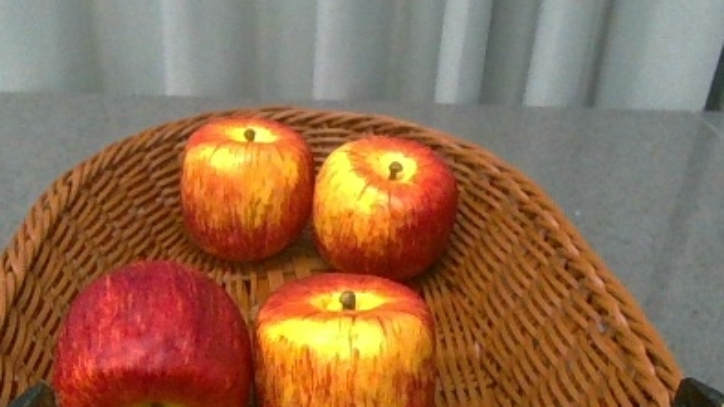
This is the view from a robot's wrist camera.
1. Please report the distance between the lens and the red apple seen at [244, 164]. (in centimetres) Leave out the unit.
35.8
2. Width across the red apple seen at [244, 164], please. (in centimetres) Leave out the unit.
6.5
